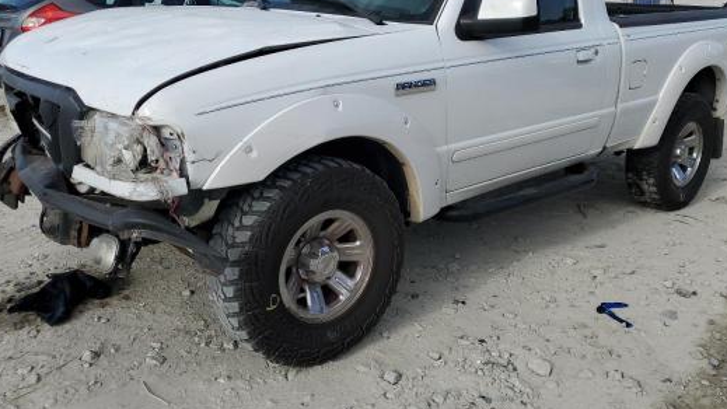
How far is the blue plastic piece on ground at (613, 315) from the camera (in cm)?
400.8
